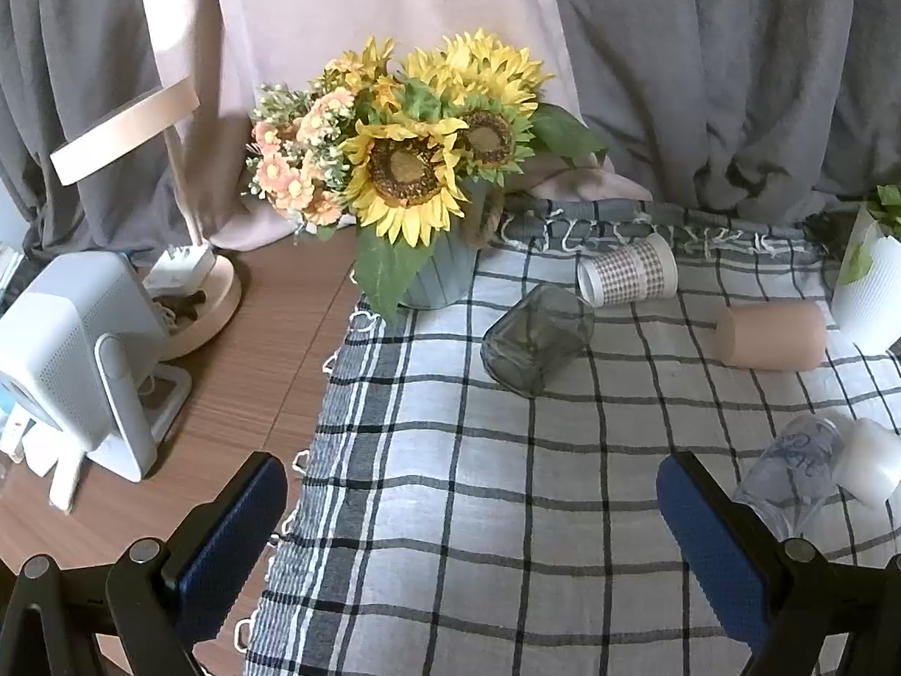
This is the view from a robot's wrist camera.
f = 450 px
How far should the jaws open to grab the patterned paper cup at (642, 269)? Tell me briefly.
Just about 58 mm.
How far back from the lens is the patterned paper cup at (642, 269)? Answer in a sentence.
It's roughly 435 mm from the lens.
